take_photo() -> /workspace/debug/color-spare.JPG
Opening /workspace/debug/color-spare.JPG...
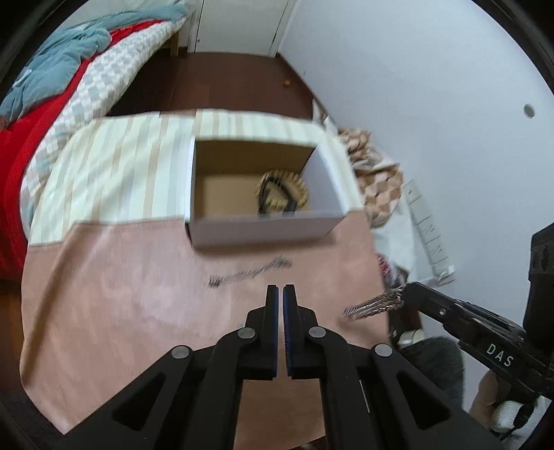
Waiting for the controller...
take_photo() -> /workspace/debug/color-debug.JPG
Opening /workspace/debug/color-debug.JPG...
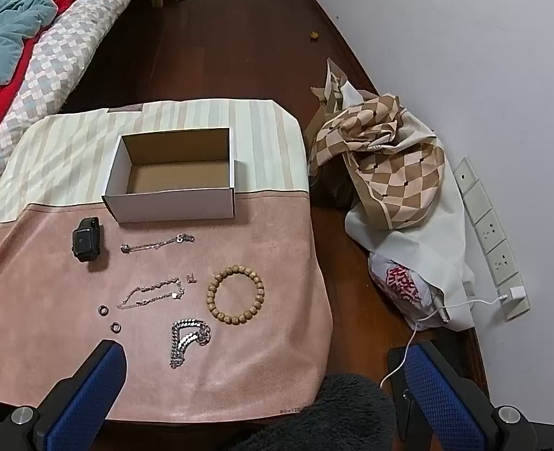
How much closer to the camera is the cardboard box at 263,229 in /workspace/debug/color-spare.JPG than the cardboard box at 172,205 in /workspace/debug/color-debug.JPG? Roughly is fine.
0.20m
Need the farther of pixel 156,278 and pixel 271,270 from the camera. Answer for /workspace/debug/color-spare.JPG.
pixel 271,270
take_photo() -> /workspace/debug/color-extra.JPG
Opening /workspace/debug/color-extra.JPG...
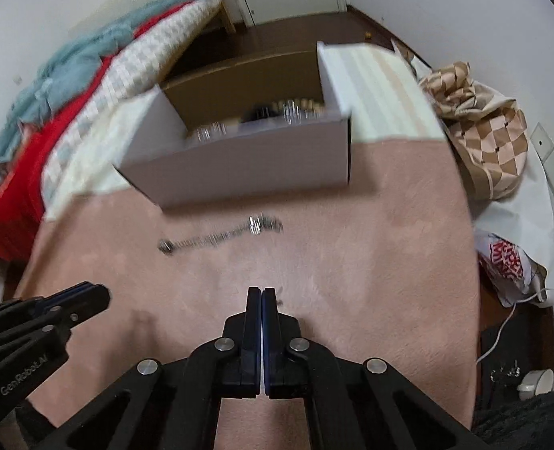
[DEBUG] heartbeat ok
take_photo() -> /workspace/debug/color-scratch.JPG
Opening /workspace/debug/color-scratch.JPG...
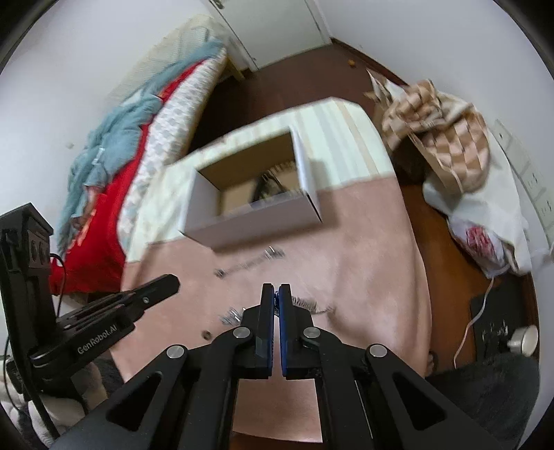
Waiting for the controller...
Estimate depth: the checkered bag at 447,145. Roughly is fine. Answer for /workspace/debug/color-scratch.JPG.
0.45m
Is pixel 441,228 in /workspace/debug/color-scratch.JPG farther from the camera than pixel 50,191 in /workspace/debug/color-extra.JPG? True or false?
true
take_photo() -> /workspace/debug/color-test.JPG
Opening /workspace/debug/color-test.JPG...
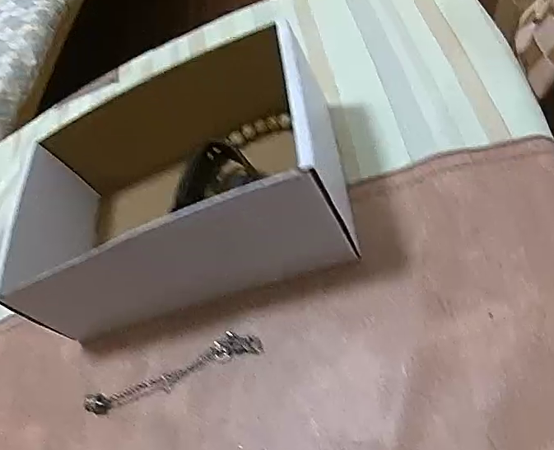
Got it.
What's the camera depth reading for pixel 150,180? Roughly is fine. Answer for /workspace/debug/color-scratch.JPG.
0.57m
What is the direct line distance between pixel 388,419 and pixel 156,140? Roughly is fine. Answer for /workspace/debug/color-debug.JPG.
0.51m
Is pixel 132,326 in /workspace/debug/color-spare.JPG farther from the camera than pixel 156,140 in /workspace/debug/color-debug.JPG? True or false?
false
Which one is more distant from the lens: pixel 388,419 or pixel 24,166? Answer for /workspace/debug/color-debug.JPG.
pixel 24,166
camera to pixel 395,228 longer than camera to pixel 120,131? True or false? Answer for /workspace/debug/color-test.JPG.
false
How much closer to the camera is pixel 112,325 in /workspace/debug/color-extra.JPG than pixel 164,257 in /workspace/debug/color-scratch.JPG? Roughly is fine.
0.20m
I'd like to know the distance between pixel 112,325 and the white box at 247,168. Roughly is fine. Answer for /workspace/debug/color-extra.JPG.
0.19m
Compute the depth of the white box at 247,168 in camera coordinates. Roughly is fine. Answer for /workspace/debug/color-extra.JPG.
0.18m
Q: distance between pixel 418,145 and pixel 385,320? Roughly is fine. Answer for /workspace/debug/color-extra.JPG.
0.16m
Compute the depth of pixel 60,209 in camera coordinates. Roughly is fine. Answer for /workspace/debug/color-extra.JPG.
0.28m
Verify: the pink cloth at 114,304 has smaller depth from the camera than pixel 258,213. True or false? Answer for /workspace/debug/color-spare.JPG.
true
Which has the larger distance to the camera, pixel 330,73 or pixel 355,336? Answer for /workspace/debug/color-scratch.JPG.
pixel 330,73
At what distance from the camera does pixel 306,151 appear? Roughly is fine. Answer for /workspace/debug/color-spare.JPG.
0.30m
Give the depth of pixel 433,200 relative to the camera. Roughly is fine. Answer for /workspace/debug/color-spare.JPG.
0.66m
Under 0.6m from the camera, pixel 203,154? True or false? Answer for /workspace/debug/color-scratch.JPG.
true
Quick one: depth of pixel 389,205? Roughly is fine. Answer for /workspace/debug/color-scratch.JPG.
0.24m
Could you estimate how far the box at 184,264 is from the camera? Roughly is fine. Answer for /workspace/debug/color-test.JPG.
0.24m
